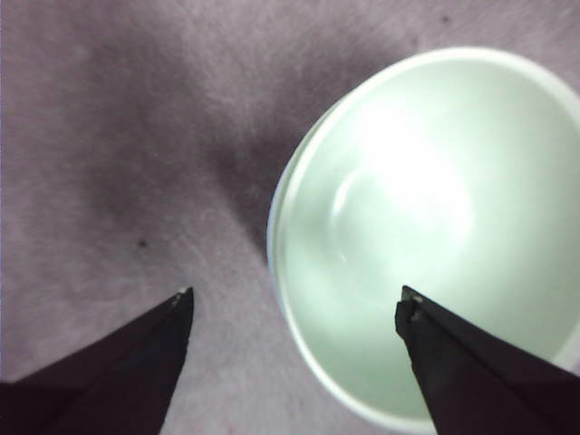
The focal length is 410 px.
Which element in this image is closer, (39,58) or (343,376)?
(343,376)

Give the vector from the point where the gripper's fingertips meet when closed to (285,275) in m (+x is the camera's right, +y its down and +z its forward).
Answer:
(-0.005, -0.002, 0.046)

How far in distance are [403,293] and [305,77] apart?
15.5 centimetres

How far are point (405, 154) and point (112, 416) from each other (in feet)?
0.60

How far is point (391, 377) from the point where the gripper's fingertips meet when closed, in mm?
82

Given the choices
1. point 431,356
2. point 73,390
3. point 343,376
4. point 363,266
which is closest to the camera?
point 73,390

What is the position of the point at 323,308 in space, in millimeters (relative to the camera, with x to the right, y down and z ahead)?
(13, 44, 202)

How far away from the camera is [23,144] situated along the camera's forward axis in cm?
21.5

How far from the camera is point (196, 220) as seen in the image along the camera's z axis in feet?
0.74

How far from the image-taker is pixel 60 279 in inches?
8.44

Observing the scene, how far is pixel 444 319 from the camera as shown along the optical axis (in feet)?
0.35

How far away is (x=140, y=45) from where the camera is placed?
0.745ft

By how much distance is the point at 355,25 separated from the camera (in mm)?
245

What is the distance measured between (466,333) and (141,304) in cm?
17.3

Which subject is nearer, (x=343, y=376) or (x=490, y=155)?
(x=343, y=376)

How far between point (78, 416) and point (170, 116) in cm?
18.1

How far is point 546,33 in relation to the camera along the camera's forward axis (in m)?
0.26

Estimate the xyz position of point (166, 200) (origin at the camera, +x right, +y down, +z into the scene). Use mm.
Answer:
(-71, -9, 224)

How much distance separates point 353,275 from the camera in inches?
8.83

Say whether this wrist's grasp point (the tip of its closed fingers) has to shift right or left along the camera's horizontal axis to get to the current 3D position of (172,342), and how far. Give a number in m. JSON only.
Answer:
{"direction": "left", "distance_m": 0.034}

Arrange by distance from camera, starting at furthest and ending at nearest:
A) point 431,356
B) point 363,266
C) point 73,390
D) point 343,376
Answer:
1. point 363,266
2. point 343,376
3. point 431,356
4. point 73,390

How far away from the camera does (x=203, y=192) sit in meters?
0.23

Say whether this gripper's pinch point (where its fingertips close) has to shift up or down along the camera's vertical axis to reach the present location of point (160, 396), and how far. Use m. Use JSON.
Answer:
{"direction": "down", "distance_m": 0.019}

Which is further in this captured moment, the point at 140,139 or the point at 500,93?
the point at 140,139

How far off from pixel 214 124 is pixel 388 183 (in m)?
0.10

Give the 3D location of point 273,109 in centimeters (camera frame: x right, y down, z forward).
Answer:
(-1.3, -6.3, 23.6)

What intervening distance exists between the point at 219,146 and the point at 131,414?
16.2cm
